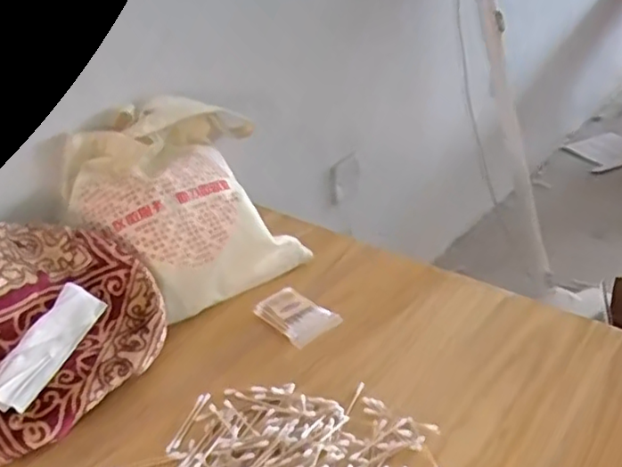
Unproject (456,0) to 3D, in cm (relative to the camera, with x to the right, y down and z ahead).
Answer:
(27.6, -44.1, 120.8)

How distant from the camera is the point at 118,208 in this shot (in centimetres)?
75.2

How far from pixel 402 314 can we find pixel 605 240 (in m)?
1.262

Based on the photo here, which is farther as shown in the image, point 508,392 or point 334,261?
point 334,261

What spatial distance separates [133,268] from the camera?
71.5 centimetres

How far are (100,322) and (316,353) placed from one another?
0.775 ft

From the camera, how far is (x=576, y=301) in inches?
56.89

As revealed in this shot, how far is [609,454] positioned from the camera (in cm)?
55.1

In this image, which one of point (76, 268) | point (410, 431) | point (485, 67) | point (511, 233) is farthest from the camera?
point (511, 233)

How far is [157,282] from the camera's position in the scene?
2.379ft

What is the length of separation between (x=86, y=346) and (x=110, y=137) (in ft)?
0.874

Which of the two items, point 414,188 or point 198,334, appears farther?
point 414,188

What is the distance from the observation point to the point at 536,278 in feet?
5.342

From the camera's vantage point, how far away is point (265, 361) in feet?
2.281

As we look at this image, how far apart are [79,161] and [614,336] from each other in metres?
0.643

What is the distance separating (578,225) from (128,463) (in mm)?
1526

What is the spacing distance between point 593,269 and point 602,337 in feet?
4.168

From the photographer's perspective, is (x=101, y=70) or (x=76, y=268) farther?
(x=101, y=70)

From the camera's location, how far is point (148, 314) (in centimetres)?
70.5

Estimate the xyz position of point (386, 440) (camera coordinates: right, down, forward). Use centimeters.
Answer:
(7.0, 19.2, 59.3)

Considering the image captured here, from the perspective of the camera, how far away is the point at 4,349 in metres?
0.646

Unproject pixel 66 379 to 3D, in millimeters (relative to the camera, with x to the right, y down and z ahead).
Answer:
(-243, 145, 634)

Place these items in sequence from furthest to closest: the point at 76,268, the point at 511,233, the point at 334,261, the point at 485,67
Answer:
the point at 511,233 → the point at 485,67 → the point at 334,261 → the point at 76,268
